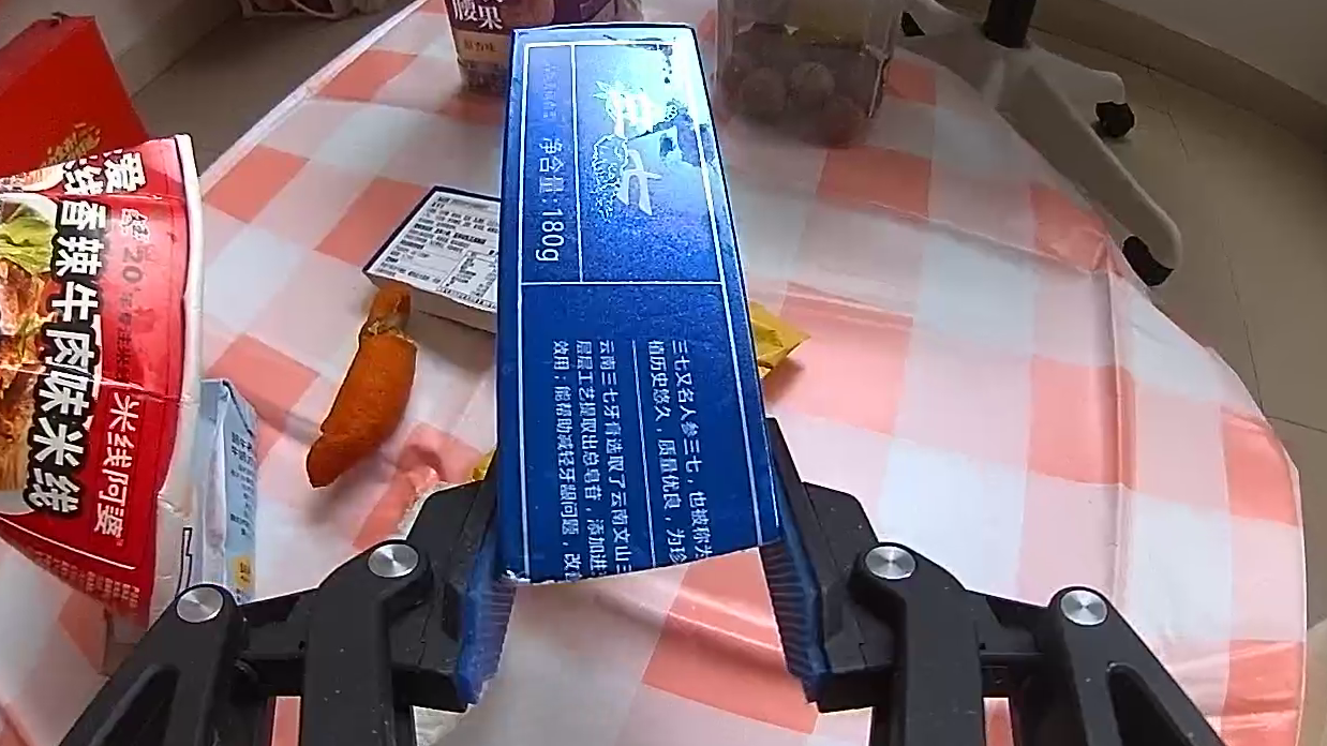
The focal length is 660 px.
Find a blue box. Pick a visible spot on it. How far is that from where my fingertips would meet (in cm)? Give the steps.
Where the fingertips would meet: at (651, 458), depth ≈ 12.9 cm
Blue box: at (626, 282), depth ≈ 10.4 cm
Ahead = object depth - fingertip depth = 10.4 - 12.9 = -2.5 cm
Right of the fingertips ≈ -0.4 cm
Down from the fingertips ≈ -3.5 cm
Straight-line distance = √(ahead² + right² + down²) = √((-2.5)² + (-0.4)² + (-3.5)²) = 4.3 cm
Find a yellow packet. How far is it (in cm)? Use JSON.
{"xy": [776, 341], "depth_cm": 24.0}
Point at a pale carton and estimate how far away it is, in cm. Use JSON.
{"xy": [229, 488], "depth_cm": 19.4}
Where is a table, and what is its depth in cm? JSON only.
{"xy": [1023, 346], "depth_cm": 24.9}
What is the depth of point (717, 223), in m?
0.112
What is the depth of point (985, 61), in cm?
61.6
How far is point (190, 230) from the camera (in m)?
0.155
